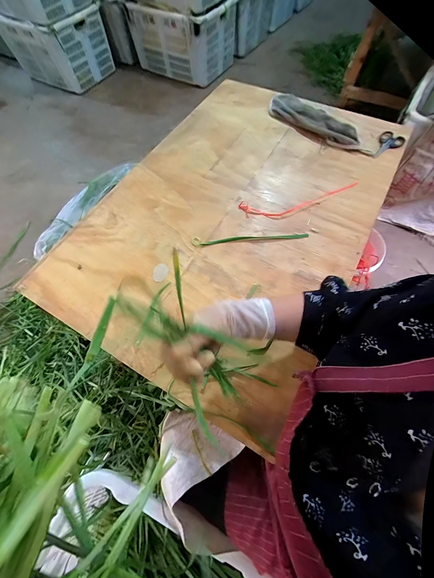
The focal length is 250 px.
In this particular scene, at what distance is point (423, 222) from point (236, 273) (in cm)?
127.9

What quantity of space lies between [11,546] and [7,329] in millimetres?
1200

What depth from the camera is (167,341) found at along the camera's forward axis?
269mm

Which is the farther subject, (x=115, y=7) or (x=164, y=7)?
(x=115, y=7)

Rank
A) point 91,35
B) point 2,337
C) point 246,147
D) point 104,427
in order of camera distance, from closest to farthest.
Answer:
point 104,427, point 246,147, point 2,337, point 91,35

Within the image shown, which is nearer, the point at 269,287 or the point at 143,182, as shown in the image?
the point at 269,287

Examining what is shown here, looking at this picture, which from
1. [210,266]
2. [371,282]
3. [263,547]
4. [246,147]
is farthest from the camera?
[371,282]

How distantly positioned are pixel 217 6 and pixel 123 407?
224.9 centimetres

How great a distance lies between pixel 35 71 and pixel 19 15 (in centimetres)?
42.8

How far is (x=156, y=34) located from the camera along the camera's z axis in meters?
1.699

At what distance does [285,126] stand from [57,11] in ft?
6.019

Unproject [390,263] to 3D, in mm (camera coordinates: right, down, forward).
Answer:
(828, -120, 1186)

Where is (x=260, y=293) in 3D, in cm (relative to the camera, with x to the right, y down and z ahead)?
(8.7, 1.0, 50.3)

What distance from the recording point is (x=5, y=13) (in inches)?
64.47

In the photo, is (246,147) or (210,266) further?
(246,147)

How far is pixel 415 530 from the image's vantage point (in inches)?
6.98

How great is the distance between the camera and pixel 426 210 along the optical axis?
4.046 ft

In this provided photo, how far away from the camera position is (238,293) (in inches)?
19.94

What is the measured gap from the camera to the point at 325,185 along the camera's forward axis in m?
0.639

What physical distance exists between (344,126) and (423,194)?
786mm

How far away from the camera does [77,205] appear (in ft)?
2.735

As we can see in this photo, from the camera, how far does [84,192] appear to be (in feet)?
2.771

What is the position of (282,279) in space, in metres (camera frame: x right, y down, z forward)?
(0.137, -0.020, 0.517)
